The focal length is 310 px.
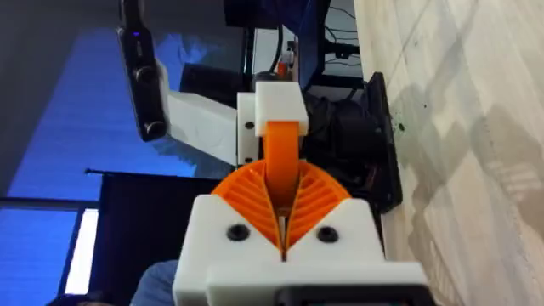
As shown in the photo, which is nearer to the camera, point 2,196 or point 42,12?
point 2,196

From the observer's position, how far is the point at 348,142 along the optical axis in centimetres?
40.7

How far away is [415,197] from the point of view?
34.9 cm

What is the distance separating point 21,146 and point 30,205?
1.521ft

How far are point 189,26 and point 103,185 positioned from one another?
165.3cm

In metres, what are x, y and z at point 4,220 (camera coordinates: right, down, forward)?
(-1.873, 0.499, 2.146)

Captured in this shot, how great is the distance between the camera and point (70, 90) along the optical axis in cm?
249.1

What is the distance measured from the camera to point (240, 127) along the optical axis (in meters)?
0.277

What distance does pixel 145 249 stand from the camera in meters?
1.360

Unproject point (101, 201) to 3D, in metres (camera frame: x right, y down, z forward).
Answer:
(-0.786, 0.241, 1.401)

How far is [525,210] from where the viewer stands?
0.208 m

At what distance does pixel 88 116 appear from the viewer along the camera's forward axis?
245.3 cm

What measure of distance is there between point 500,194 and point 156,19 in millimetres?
2830

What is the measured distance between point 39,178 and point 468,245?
2752 mm

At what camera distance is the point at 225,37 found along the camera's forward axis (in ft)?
8.446

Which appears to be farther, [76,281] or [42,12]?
[42,12]

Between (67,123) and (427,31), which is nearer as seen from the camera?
(427,31)
